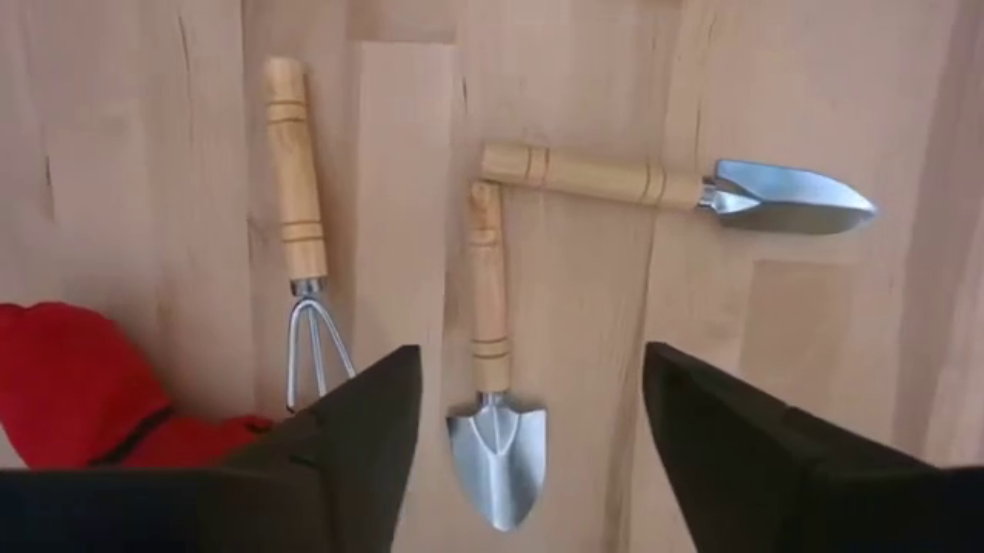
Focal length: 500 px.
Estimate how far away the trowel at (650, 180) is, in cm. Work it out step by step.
Real span ≈ 17.2 cm
Edge pixels: (483, 157), (875, 213)
Span in pixels = sqrt((875 - 483)^2 + (213 - 157)^2) = 396 px
Distance from the camera = focal length * real span / span in pixels = 500 * 17.2 / 396 = 21.7 cm
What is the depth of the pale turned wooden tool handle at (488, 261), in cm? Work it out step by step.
Real span ≈ 9.3 cm
Edge pixels: (486, 183), (492, 390)
Span in pixels = sqrt((492 - 486)^2 + (390 - 183)^2) = 207 px
Distance from the camera = focal length * real span / span in pixels = 500 * 9.3 / 207 = 22.5 cm
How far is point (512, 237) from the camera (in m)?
0.223
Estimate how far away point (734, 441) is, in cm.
7.3
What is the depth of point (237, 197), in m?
0.225
